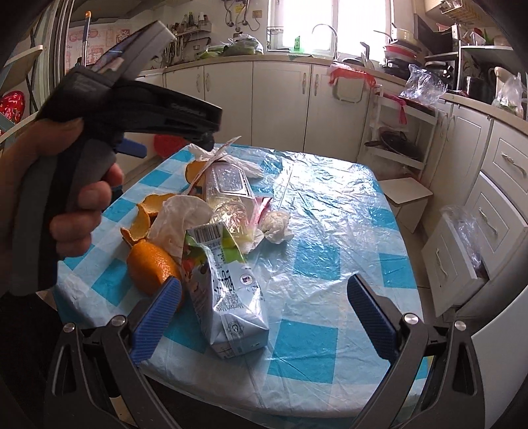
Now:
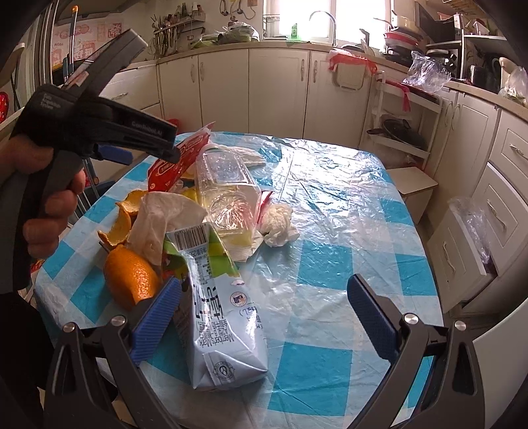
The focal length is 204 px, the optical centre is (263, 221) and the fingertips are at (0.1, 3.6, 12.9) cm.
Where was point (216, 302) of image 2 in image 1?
[229, 281]
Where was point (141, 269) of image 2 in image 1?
[164, 258]
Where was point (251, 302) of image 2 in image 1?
[256, 282]
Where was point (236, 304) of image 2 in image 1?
[244, 283]
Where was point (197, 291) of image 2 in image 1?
[214, 272]
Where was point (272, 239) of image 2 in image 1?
[271, 234]
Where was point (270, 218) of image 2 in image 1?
[271, 219]
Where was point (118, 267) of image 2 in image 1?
[143, 256]
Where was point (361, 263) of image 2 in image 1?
[347, 259]
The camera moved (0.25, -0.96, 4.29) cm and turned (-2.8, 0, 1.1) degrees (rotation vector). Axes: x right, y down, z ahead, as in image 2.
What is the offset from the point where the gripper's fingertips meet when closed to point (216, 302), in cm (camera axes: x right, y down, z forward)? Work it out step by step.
In image 1: (229, 281)
Lens distortion: too large to triangulate
Depth by eye ≈ 11.8 cm
Right of the camera ≈ -3.0 cm
Down from the camera ≈ 5.1 cm
From the fingertips = (right, down, depth) − fingertips = (-3.0, 5.1, 11.8) − (0.1, 3.6, 12.9) = (-3.1, 1.5, -1.1) cm
Between the fingers? maybe
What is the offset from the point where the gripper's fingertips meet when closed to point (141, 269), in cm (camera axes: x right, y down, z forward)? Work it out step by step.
In image 1: (164, 258)
Lens distortion: too large to triangulate
Depth by eye ≈ 14.5 cm
Right of the camera ≈ -10.3 cm
Down from the camera ≈ 4.1 cm
From the fingertips = (right, down, depth) − fingertips = (-10.3, 4.1, 14.5) − (0.1, 3.6, 12.9) = (-10.4, 0.5, 1.6) cm
Between the fingers? no
